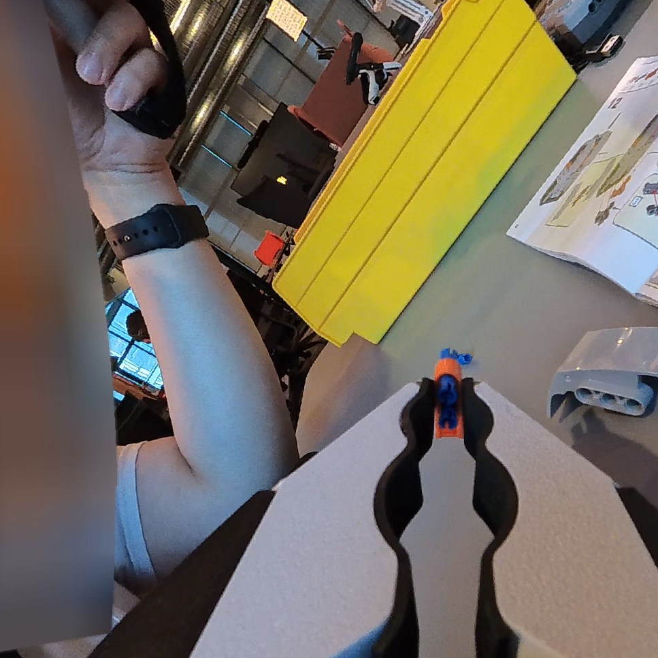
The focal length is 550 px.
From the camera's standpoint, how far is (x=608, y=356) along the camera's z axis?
0.533ft

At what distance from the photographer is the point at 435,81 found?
0.430 metres

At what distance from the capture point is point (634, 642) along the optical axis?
56mm

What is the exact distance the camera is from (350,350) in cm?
58.9

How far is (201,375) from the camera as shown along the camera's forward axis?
43.4cm

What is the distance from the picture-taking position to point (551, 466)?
0.090m

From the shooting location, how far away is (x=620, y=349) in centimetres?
16.1
